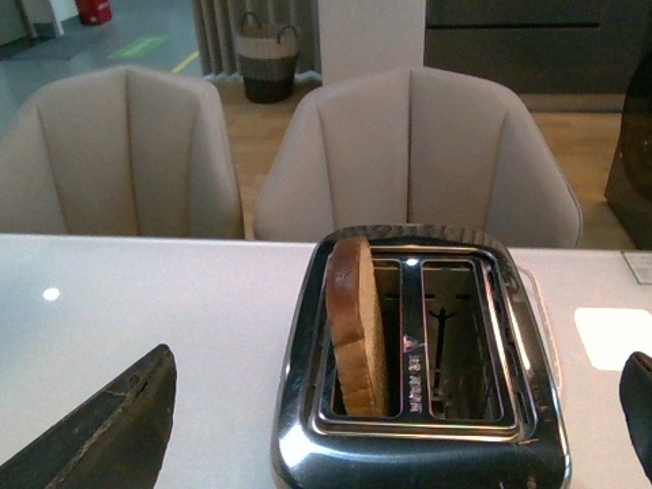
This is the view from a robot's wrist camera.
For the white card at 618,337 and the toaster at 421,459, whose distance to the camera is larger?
The white card sits farther back.
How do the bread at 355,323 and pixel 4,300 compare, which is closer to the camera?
That would be the bread at 355,323.
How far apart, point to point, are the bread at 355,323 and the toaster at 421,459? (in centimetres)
About 7.4 centimetres, straight-line.
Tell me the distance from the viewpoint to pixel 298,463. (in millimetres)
Maybe 255 millimetres.
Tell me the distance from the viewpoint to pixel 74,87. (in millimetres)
Maybe 945 millimetres.
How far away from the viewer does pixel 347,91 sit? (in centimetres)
The camera is 85.6 centimetres from pixel 347,91.
